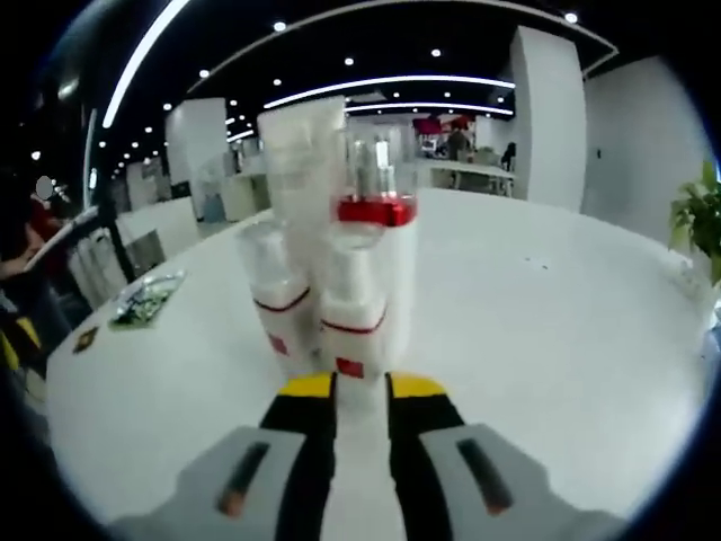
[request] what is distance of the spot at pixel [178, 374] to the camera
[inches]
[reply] Estimated at 6.1in.
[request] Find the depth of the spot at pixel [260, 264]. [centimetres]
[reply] 11.2cm.
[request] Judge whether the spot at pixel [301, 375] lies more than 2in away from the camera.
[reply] yes
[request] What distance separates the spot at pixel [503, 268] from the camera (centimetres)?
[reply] 29.3cm, roughly.
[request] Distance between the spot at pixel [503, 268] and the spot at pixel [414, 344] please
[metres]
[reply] Roughly 0.196m.
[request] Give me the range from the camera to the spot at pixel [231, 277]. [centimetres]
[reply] I'd say 31.6cm.
